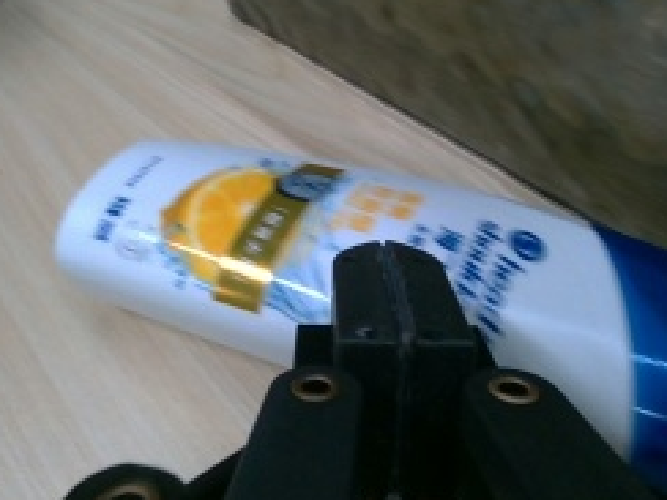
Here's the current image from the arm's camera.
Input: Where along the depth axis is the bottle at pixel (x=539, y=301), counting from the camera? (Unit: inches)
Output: 3.9 in
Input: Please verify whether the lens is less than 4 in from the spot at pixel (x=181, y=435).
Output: nope
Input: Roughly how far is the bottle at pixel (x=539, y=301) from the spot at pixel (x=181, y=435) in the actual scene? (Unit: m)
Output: 0.103 m
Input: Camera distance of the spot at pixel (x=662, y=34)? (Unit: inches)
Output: 4.4 in
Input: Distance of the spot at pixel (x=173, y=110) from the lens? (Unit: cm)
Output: 23.7 cm
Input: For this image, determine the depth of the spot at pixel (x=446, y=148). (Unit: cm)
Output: 19.8 cm
